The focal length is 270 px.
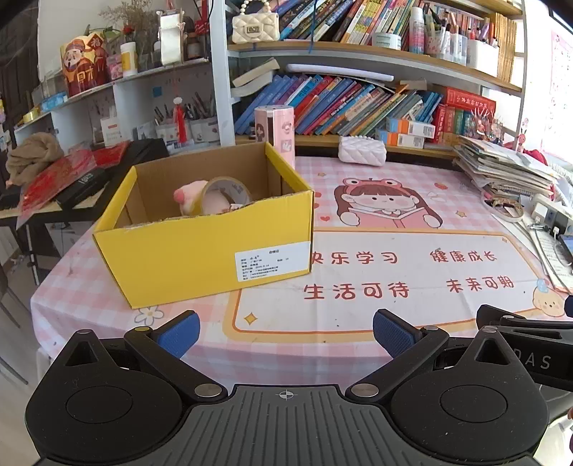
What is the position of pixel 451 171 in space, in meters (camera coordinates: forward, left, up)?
(0.665, -0.484, 0.225)

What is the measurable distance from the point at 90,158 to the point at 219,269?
0.729 meters

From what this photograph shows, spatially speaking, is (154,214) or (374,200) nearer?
(154,214)

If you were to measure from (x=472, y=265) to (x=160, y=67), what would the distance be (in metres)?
0.921

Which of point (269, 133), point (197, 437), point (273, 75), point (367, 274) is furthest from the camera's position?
point (273, 75)

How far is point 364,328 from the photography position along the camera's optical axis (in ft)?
0.893

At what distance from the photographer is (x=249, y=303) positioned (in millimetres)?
303

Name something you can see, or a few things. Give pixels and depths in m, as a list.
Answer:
- yellow cardboard box [201,251]: 0.269 m
- pink soft toy [188,195]: 0.371 m

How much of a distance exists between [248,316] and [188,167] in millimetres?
273

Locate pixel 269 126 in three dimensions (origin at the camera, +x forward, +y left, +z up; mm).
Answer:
(484, 36, 235)

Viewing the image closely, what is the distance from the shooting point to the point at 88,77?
598mm

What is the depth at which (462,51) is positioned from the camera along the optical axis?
46.4cm

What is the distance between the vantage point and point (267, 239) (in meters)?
0.288

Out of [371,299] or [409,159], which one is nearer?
[371,299]

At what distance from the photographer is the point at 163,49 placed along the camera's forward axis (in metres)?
0.487

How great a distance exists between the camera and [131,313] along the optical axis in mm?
285

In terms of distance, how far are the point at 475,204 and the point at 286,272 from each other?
1.607 feet

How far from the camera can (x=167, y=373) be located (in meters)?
0.065
